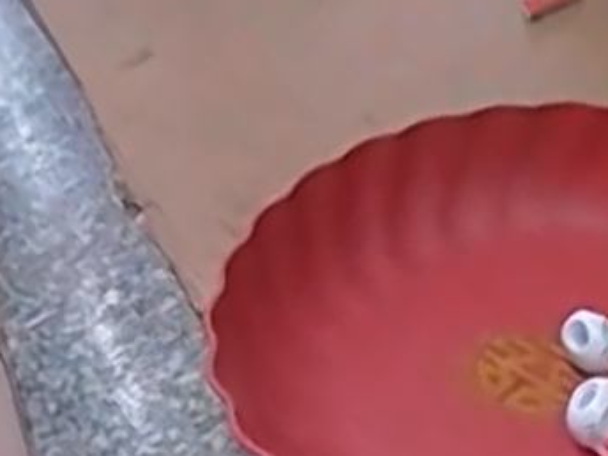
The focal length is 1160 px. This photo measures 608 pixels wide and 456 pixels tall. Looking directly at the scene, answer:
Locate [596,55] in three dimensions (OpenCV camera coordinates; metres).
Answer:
(0.171, -0.100, 0.664)

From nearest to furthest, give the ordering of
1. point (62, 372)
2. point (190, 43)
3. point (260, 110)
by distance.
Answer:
point (62, 372), point (260, 110), point (190, 43)

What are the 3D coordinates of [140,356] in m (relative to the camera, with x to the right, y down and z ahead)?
(-0.072, 0.057, 0.523)

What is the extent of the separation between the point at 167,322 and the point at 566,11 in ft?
1.076

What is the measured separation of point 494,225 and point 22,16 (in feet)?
1.479

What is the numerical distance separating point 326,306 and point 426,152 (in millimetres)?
94

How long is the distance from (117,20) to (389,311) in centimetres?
39.4

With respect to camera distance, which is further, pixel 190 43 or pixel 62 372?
pixel 190 43

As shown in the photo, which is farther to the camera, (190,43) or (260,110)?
(190,43)

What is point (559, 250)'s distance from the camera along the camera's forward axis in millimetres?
524

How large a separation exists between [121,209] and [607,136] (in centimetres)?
25.3

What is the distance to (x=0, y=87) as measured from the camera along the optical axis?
0.755 meters

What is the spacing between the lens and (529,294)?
1.685 feet

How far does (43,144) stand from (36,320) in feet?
0.547

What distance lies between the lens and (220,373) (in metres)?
0.423

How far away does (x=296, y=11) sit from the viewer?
2.518 feet

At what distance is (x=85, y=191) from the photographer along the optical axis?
64.2 centimetres

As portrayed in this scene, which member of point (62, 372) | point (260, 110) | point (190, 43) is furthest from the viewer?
point (190, 43)

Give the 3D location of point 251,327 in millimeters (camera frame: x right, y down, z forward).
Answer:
(-20, 39, 459)

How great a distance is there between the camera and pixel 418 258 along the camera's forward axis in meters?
0.523

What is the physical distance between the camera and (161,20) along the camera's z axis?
80.1 cm

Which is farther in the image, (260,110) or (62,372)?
(260,110)

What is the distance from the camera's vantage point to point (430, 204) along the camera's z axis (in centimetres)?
53.1
